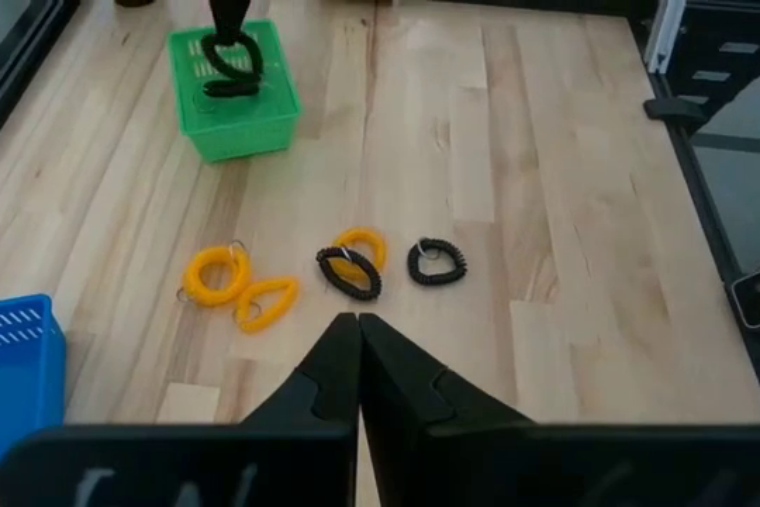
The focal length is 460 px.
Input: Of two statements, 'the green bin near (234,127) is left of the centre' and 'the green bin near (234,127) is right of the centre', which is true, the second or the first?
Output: the first
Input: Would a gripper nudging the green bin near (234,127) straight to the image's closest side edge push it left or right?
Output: left
